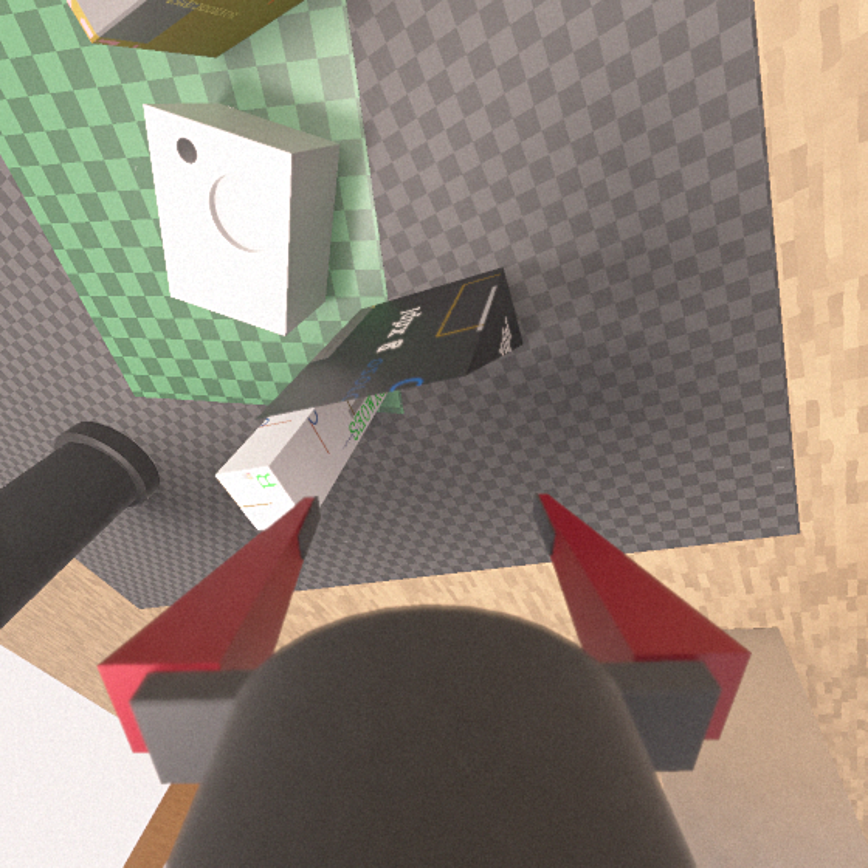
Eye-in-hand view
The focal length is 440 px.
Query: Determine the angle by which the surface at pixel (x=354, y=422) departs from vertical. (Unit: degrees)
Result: 0
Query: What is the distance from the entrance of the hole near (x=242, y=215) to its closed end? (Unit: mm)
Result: 5
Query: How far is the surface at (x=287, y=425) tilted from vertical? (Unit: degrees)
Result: 0
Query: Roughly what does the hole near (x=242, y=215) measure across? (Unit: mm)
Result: 32
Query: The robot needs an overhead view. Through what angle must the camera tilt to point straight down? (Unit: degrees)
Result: 39
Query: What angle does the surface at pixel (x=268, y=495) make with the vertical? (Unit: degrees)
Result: 90
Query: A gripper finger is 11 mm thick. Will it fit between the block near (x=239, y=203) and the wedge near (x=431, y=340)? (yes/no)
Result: yes
